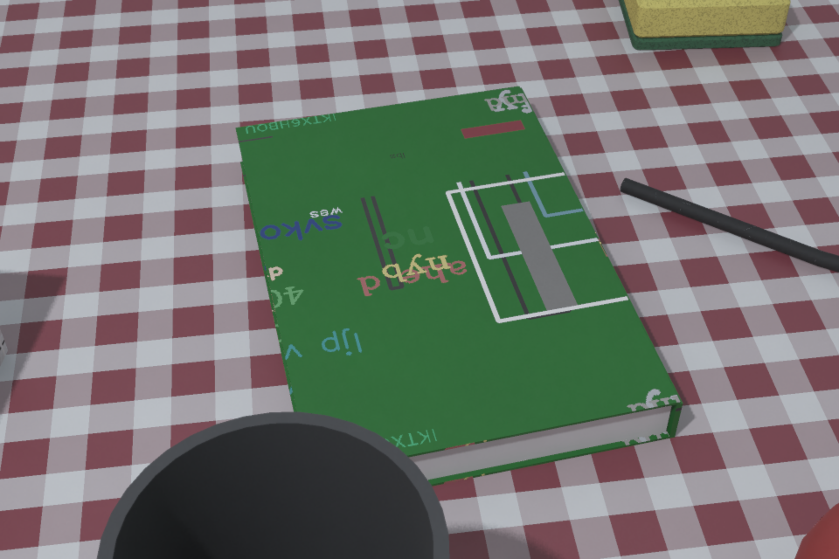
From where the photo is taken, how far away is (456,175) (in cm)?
45.1

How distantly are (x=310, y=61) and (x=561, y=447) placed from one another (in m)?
0.236

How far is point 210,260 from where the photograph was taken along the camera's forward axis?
1.459 feet

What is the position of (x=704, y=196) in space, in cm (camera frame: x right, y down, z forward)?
(11.1, -3.3, 47.0)

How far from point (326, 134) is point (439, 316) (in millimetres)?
106

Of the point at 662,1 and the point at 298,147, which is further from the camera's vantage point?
the point at 662,1

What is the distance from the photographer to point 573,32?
1.806 ft

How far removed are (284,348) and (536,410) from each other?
0.083 meters

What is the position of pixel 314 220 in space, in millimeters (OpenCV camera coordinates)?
(-38, -21, 433)

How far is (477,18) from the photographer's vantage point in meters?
0.559

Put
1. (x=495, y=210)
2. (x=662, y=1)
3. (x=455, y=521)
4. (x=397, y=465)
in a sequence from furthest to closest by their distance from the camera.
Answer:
(x=662, y=1), (x=495, y=210), (x=455, y=521), (x=397, y=465)

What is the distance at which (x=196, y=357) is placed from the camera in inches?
16.18

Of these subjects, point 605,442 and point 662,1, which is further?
point 662,1

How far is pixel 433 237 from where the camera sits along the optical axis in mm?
427

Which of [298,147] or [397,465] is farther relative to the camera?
[298,147]

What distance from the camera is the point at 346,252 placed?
421 millimetres

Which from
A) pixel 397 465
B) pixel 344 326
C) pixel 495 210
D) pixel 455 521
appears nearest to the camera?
pixel 397 465

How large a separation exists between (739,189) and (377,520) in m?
0.267

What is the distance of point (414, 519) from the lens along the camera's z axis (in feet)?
0.797

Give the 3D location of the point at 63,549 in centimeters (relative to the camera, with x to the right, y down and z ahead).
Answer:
(-10.6, 8.0, 35.7)

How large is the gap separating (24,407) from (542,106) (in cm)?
24.4

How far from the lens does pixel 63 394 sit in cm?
40.0

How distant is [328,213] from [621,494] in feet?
0.480
